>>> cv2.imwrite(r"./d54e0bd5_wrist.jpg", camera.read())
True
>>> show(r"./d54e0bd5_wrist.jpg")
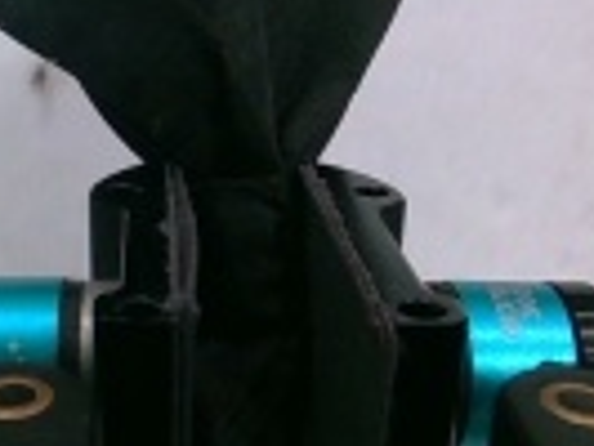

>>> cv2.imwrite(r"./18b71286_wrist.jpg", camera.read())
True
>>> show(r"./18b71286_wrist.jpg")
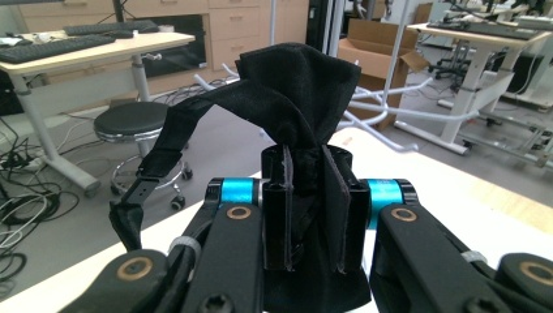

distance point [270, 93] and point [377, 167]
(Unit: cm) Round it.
45 cm
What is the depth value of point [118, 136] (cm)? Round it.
103 cm
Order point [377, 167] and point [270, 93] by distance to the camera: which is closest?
point [270, 93]
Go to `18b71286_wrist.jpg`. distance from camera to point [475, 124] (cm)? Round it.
225 cm
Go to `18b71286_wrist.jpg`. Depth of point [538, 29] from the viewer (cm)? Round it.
157 cm
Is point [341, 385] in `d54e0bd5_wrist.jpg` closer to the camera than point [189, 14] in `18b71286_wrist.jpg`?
yep
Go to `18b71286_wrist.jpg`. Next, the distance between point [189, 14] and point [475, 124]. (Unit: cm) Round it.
253 cm
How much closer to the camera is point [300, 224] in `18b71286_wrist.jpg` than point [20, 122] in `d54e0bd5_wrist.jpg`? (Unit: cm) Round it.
8 cm
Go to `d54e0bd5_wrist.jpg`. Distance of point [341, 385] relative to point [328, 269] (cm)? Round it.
1 cm
